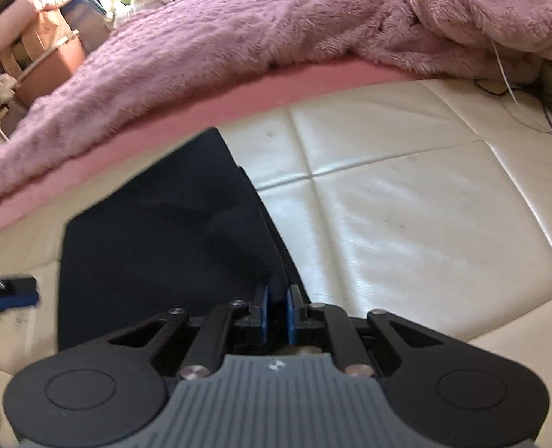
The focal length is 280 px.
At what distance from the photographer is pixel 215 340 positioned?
71 mm

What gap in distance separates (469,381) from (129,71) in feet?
1.723

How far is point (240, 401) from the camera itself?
0.048 m

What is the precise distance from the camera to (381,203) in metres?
0.222

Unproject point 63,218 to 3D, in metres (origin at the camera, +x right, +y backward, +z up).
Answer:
(-0.326, -0.342, 0.010)

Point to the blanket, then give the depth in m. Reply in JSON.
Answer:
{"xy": [243, 40], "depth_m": 0.361}

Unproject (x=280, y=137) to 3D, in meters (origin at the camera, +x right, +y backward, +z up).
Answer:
(0.005, -0.301, 0.096)

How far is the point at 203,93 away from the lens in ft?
1.336

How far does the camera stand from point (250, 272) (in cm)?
17.0

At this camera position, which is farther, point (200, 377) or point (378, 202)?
point (378, 202)

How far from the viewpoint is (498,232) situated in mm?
178

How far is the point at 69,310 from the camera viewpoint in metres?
0.190

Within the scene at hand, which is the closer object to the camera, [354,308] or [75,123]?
[354,308]

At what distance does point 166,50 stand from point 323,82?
256mm

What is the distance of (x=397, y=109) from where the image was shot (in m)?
0.283

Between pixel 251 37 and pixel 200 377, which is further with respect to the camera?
pixel 251 37

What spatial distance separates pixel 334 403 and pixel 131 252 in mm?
200

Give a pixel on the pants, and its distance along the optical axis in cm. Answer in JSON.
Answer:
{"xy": [161, 243], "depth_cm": 20.0}

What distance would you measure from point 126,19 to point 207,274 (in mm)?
2421
